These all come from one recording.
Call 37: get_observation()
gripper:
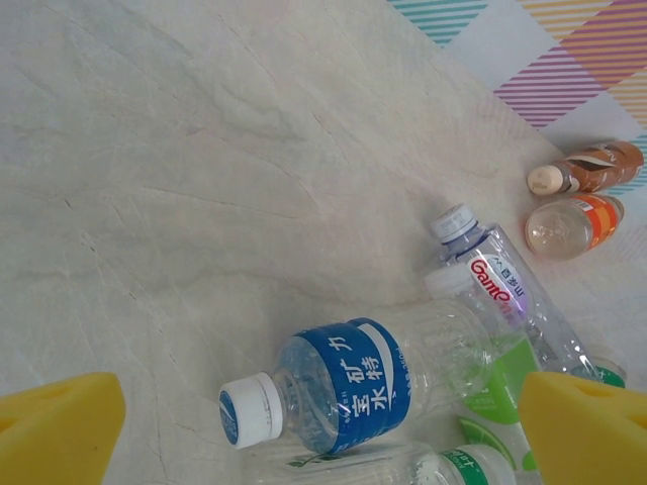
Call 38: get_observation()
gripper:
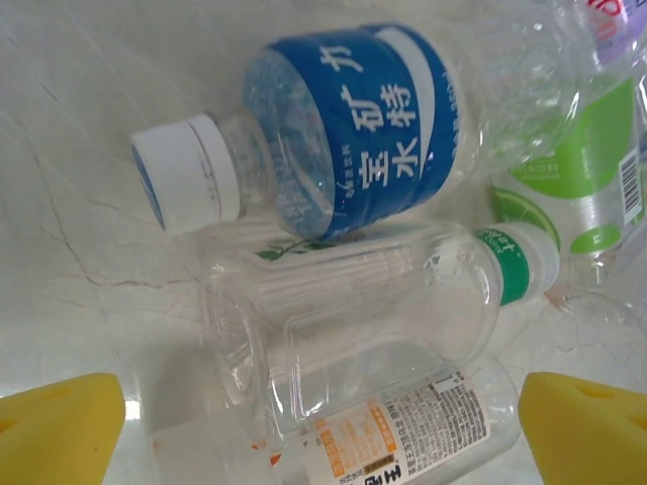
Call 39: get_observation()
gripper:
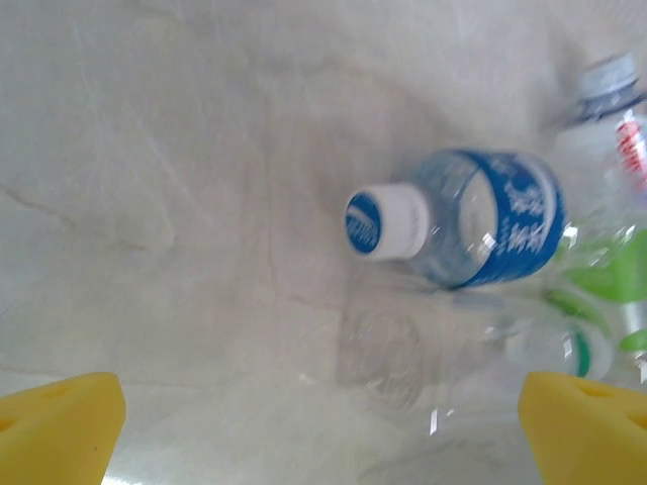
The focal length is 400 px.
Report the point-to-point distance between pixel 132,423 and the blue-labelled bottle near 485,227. 15.2 cm
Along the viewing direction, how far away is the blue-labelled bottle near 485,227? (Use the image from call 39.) 15.4 cm
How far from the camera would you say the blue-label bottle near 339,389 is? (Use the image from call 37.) 18.3 cm
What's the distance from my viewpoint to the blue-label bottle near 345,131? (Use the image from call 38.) 10.0 cm
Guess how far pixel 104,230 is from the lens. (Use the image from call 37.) 21.3 cm
